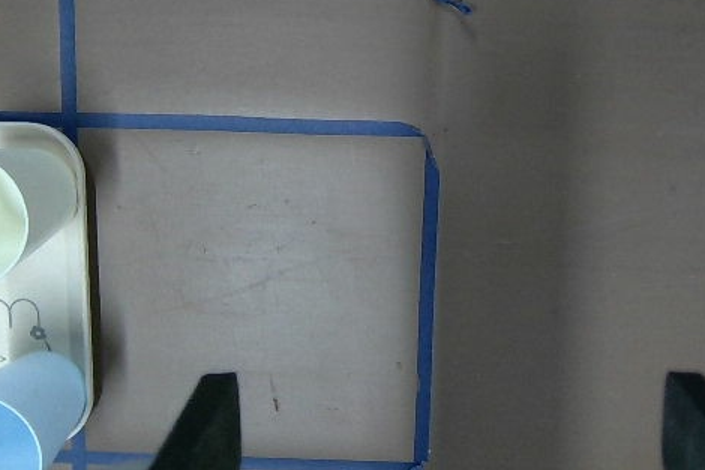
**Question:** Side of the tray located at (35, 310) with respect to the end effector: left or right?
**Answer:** left

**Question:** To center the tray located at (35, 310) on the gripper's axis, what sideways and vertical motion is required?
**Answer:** left: 10.6 in and down: 3.8 in

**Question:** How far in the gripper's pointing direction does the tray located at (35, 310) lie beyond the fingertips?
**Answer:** 12.1 in

